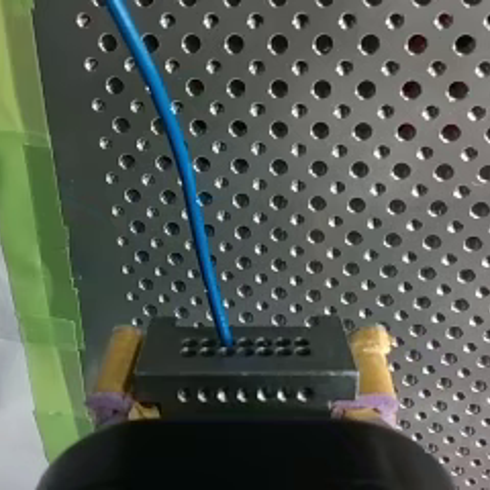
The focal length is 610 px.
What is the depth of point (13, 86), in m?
0.308
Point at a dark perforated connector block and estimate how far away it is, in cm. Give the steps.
Position in the image: (286, 372)
Endpoints: (137, 366), (354, 366)
Span in the image = 354 - 137 = 217 px
Physical span ≈ 4.0 cm
Depth = focal length × physical span / span in the image = 610 × 4.0 / 217 = 11.2 cm
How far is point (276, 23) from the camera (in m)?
0.271
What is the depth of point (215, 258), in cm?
35.3
